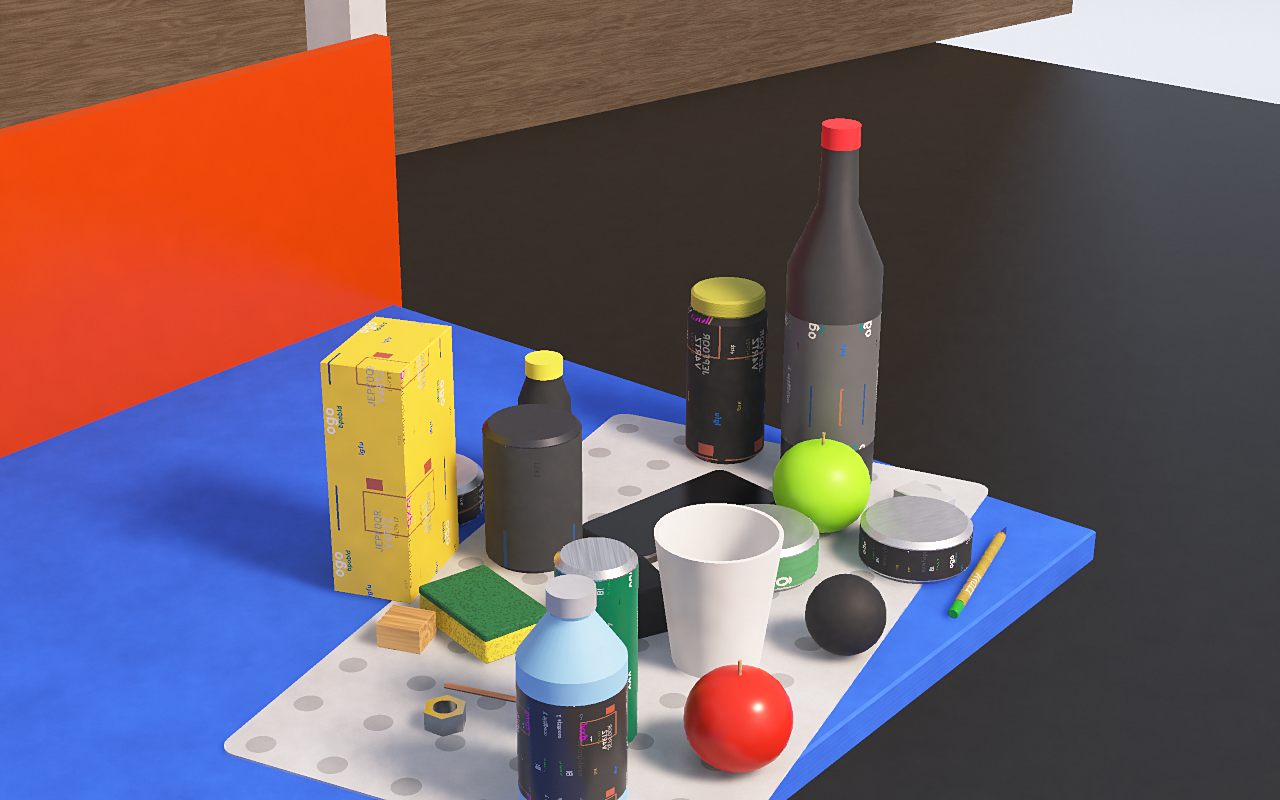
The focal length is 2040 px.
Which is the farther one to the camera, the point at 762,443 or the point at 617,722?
the point at 762,443

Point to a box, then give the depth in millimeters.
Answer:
(391, 457), 1445 millimeters

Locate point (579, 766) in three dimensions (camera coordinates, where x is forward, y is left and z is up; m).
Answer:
(1.215, 0.036, -0.218)

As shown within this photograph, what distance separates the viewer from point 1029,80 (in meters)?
6.037

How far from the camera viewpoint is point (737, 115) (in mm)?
5679

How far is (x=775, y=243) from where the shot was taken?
15.420ft

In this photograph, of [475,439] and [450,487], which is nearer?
[450,487]

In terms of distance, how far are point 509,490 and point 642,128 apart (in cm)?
413.3

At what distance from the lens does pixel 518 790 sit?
1.256 metres

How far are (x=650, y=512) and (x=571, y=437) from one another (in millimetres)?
136

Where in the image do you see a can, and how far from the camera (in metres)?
[915,539], 1.511 metres

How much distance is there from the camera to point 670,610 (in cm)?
138.8

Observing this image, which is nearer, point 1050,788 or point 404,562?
point 404,562

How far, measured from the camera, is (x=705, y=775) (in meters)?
1.291

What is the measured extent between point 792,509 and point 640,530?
4.71 inches

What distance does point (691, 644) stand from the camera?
1.386m

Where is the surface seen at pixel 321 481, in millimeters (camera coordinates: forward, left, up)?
(1679, 262, -67)

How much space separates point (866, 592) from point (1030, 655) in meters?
1.695

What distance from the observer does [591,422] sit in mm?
1789
